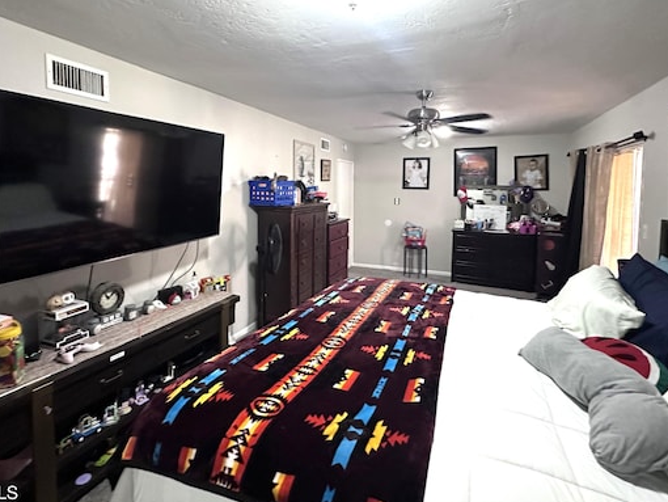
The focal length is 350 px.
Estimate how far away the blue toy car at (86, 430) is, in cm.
182.6
